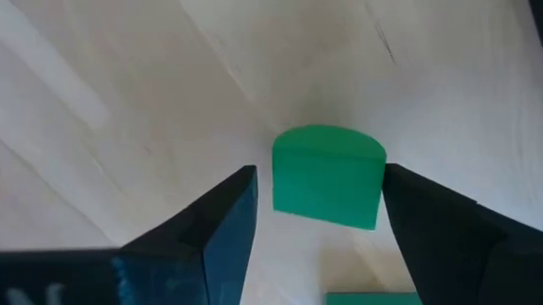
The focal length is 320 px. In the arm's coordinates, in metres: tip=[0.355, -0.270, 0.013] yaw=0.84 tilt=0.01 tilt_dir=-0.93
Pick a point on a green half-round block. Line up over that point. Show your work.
Green half-round block: at (327, 177)
Going straight down, the gripper lands at: (321, 180)
Gap right in the image ≈ 0.002 m
Gap up in the image ≈ 0.002 m
Image right, in the arm's axes = (cos(yaw), sin(yaw)) = (cos(0.84), sin(0.84)) = (0.667, 0.745)
Image up, in the arm's axes = (-sin(yaw), cos(yaw)) = (-0.745, 0.667)
Move = gap right · image right + gap up · image up = 0.002 · (0.667, 0.745) + 0.002 · (-0.745, 0.667) = (0.000, 0.003) m
Target = tip + move = (0.355, -0.270) + (0.000, 0.003) = (0.355, -0.267) m
Length of the move = √(0.000² + 0.003²) = 0.003 m
Lined up to begin with (within 0.02 m)? 0.003 < 0.02, so yes
